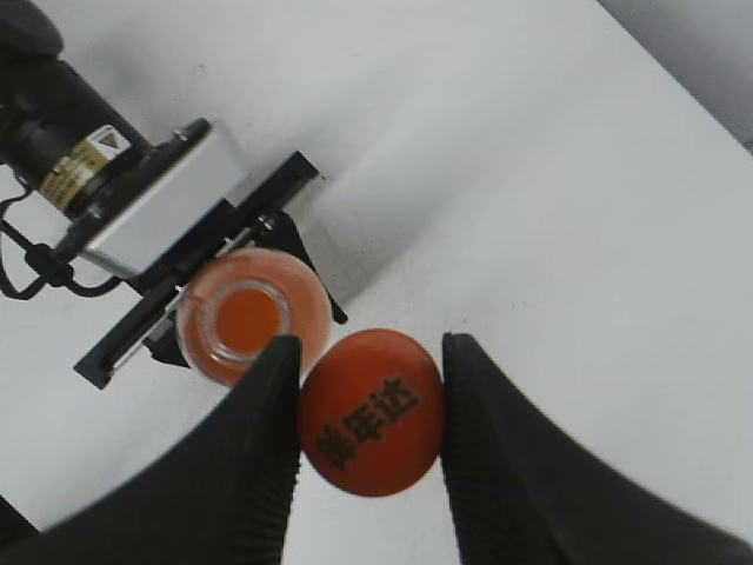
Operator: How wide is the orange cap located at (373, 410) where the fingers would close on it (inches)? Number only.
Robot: 1.1
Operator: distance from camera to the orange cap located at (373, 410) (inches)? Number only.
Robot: 4.1
